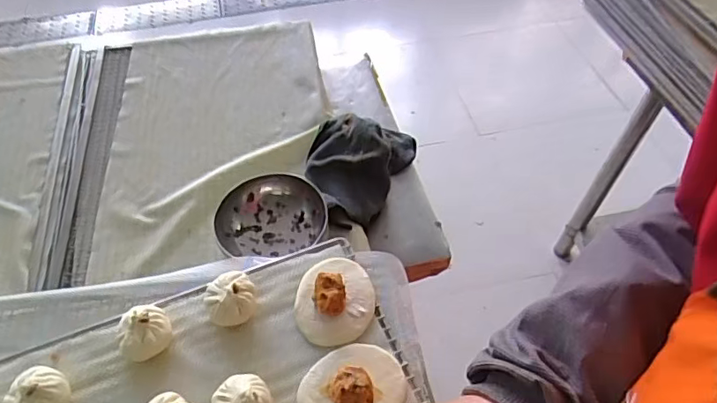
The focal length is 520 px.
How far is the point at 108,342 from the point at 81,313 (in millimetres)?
62

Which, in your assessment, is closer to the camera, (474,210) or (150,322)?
(150,322)

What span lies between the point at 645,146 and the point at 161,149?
1232 millimetres

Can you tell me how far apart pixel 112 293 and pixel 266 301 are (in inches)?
7.05

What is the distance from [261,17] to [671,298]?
2.540 metres

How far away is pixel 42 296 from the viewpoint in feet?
1.900

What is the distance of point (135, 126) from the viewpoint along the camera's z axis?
85.1 centimetres

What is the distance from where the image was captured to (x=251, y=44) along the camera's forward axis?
0.970m

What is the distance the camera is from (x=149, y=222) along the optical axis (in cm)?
72.9

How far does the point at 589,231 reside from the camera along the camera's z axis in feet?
5.011

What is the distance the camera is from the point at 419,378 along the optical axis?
1.747ft

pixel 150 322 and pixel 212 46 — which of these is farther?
pixel 212 46

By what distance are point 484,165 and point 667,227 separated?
150.6 cm

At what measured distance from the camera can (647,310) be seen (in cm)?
35.8

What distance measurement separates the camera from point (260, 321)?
0.558 meters

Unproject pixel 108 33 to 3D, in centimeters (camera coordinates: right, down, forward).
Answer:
(-119.5, -80.3, 245.3)

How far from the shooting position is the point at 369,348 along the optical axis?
52.7 centimetres

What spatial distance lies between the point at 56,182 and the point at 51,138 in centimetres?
10.3

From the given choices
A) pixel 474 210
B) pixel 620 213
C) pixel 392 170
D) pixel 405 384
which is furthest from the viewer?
pixel 474 210

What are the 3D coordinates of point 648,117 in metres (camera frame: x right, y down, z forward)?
(0.640, -0.185, 1.189)

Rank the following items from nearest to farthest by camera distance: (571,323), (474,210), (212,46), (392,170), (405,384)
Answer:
1. (571,323)
2. (405,384)
3. (392,170)
4. (212,46)
5. (474,210)

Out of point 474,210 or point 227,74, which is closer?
point 227,74

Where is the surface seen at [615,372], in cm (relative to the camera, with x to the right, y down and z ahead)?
(16.8, 11.3, 35.0)
